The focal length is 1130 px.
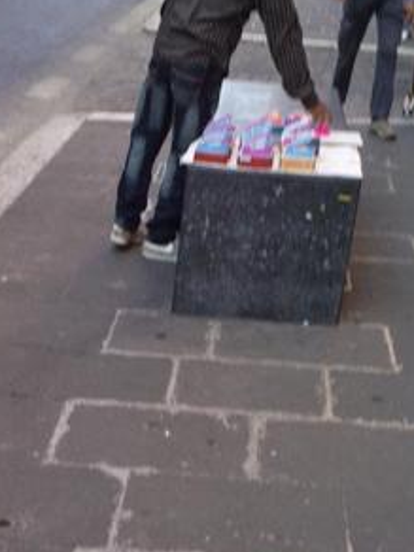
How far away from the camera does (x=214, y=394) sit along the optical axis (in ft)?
12.6

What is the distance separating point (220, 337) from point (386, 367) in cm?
65

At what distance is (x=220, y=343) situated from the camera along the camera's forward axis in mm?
4289

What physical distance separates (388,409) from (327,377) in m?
0.30

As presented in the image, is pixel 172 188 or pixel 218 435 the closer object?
pixel 218 435

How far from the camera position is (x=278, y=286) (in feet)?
14.8

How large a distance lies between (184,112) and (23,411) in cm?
190

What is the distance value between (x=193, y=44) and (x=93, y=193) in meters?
1.55

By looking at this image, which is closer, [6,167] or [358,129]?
[6,167]

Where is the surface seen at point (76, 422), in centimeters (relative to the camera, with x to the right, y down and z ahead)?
(-42, 47, 358)

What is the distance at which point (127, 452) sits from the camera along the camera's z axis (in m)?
3.40

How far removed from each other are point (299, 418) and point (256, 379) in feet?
1.09

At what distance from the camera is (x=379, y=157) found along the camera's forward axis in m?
7.46

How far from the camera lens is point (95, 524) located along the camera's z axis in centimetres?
299

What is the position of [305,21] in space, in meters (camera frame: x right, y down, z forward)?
(1.27, -3.27, 14.90)

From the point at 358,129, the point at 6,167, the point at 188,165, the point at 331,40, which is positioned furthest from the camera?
the point at 331,40

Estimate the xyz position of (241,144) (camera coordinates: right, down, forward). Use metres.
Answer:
(0.14, -0.52, 4.56)

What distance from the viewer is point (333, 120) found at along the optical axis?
6.25 metres

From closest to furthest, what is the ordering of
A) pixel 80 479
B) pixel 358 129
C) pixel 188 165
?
pixel 80 479 < pixel 188 165 < pixel 358 129

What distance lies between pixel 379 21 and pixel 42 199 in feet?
10.6

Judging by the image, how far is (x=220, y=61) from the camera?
499 cm

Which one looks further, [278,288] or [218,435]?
[278,288]

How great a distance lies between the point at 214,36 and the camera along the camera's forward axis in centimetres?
487
